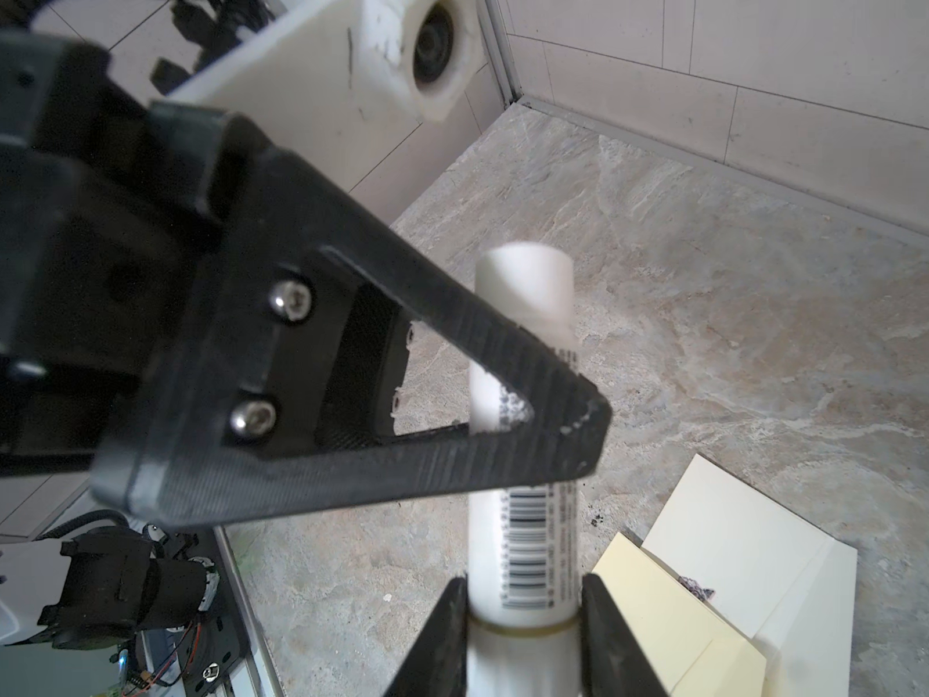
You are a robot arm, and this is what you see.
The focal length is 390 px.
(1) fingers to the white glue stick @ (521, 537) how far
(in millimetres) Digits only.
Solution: 24
